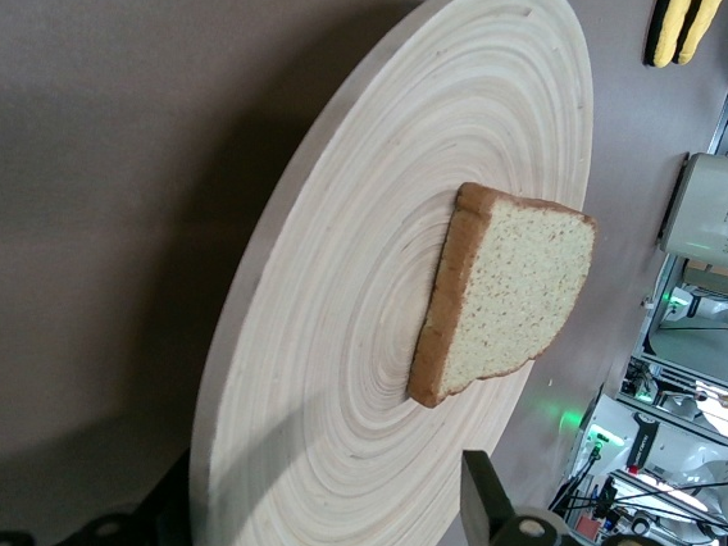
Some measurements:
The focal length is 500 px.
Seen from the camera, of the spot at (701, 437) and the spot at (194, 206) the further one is the spot at (701, 437).
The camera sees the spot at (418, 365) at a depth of 25.8cm.
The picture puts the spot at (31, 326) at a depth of 11.5cm.
